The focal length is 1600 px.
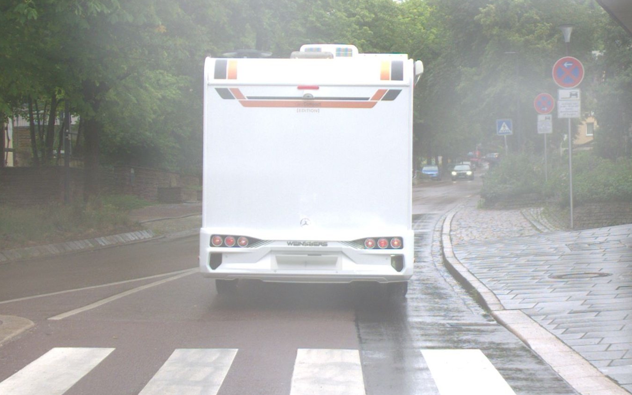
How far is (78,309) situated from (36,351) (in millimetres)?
3741

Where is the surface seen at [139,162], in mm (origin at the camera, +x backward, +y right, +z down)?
(-63773, -7019, -1365)

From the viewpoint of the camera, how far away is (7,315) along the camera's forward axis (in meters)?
15.9

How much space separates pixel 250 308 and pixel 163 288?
267 centimetres

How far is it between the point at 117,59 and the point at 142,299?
17523 mm

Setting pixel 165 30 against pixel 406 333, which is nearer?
pixel 406 333

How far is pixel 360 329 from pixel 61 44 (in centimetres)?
2046

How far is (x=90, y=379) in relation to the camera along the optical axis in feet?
37.2

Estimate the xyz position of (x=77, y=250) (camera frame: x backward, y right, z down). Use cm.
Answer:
(-2939, -437, 96)

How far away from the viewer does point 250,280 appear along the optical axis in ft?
53.6

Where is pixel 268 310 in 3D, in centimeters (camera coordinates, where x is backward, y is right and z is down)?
(-1659, -49, 116)

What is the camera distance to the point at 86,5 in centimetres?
2958

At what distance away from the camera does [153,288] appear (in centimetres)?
1937

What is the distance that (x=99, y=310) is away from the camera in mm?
16857

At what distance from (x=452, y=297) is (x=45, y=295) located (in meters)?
4.78

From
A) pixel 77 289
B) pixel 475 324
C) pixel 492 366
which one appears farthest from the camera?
pixel 77 289

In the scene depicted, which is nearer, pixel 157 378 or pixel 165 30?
pixel 157 378

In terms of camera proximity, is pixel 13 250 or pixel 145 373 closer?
pixel 145 373

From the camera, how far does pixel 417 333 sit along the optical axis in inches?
642

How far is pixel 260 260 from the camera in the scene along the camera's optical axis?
16.3 m

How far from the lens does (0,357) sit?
506 inches

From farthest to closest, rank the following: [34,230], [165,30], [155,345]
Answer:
[165,30]
[34,230]
[155,345]

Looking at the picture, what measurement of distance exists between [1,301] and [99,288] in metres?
1.55
